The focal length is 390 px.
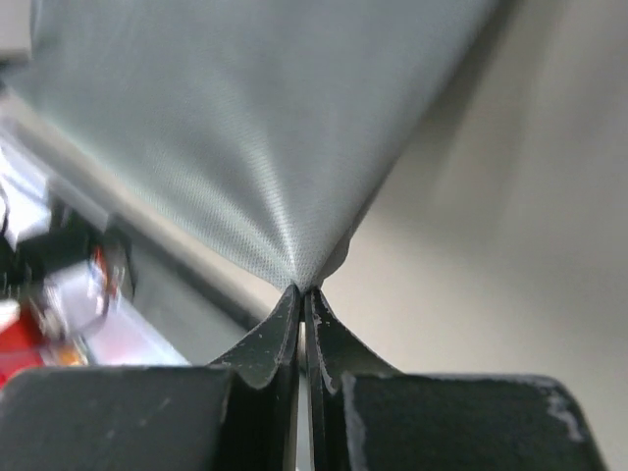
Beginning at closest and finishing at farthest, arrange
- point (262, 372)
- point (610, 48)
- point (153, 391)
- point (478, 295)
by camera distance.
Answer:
point (153, 391) < point (262, 372) < point (610, 48) < point (478, 295)

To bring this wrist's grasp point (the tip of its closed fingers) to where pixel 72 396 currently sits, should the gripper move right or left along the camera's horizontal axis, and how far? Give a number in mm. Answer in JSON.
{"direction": "left", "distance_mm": 16}

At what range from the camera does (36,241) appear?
41.1cm

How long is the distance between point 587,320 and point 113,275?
18.62 inches

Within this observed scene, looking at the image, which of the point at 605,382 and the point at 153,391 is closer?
the point at 153,391

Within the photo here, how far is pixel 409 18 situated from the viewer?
136mm

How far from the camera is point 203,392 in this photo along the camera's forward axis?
0.032 metres

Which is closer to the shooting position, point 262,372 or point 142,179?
point 262,372

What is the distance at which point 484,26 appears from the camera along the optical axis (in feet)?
0.407

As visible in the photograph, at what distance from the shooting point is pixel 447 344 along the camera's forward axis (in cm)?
18.3

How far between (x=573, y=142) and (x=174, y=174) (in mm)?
151

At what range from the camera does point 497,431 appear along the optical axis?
3.0cm

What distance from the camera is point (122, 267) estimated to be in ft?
1.429

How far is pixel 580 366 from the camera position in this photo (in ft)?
0.477

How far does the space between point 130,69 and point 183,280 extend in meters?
0.207

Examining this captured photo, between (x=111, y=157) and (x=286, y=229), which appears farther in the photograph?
(x=111, y=157)

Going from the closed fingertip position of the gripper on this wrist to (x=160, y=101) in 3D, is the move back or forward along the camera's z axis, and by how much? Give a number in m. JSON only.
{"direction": "forward", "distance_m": 0.035}

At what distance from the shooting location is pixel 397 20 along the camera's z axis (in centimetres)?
13.9

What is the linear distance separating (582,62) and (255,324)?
0.257m

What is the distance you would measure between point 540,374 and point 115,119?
0.224 metres

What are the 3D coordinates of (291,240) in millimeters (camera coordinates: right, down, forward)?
(-8, 1, 141)

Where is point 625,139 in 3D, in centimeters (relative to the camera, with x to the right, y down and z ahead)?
(9.0, -2.8, 10.9)

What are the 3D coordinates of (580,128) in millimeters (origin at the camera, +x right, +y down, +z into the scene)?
(81, -34, 115)

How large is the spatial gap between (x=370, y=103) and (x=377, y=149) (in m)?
0.018

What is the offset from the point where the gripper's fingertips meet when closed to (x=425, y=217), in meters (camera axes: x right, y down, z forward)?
(0.051, -0.029, 0.013)

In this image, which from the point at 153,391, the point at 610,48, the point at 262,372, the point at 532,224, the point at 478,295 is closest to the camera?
the point at 153,391

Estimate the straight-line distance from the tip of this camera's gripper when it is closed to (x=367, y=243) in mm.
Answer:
54
